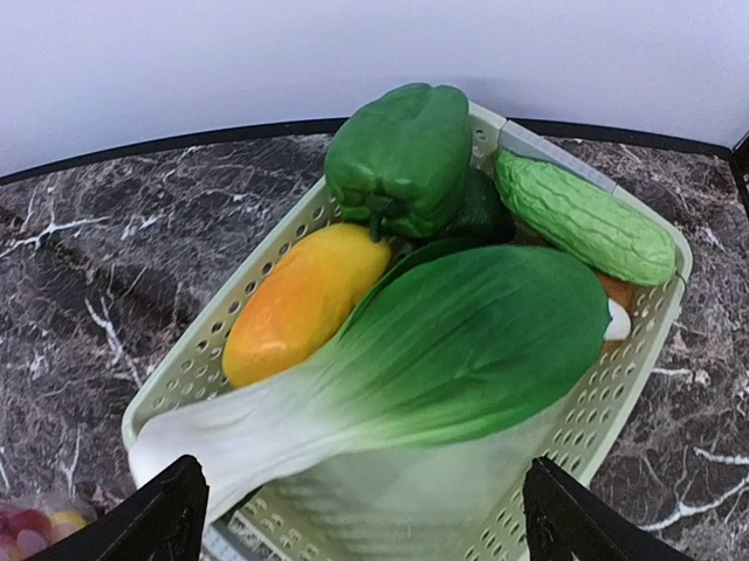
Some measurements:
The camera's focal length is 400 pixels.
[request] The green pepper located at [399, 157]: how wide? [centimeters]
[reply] About 7.3 centimeters across.
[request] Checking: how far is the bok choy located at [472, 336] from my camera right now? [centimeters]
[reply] Roughly 16.4 centimeters from the viewpoint.
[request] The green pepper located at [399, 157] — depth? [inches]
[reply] 7.1 inches or so.
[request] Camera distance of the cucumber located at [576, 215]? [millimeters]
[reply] Looks like 189 millimeters.
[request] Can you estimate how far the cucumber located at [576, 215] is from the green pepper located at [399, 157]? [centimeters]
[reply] My estimate is 9.9 centimeters.
